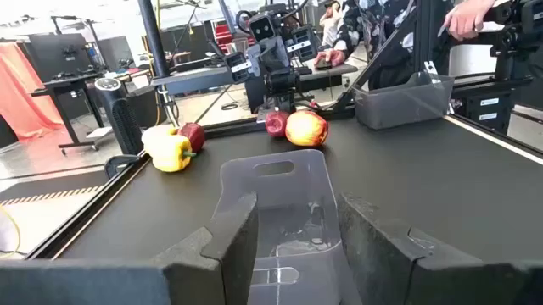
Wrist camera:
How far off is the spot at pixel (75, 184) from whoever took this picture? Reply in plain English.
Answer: 274.4 cm or so.
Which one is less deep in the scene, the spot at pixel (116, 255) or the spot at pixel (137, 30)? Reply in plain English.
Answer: Going with the spot at pixel (116, 255).
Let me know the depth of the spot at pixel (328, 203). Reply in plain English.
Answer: Somewhere near 39.9 cm.
